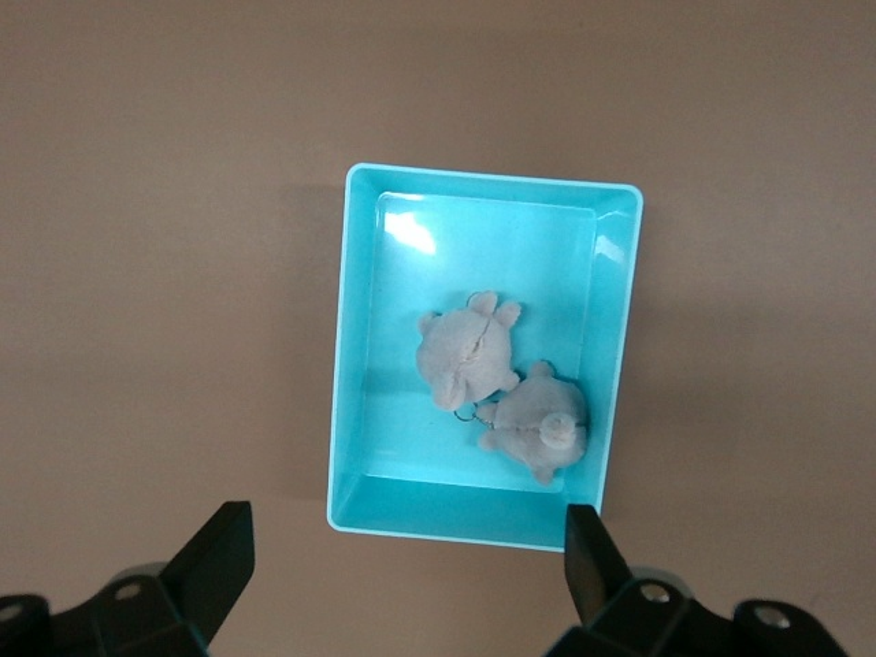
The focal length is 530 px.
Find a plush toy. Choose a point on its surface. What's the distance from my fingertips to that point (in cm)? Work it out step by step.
Where the fingertips would meet: pixel (409, 534), depth ~ 16.4 cm
Plush toy: pixel (463, 355), depth ~ 49.4 cm
Forward = object depth - fingertip depth = 49.4 - 16.4 = 33.0 cm
Right of the fingertips ~ 3.0 cm
Down from the fingertips ~ -4.3 cm
Straight-line distance = sqrt(forward**2 + right**2 + down**2) = sqrt(33.0**2 + 3.0**2 + (-4.3)**2) = 33.4 cm
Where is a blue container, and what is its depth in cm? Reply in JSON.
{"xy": [433, 238], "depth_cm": 53.5}
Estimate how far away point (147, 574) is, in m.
0.113
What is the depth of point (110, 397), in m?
0.568
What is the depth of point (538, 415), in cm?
49.2
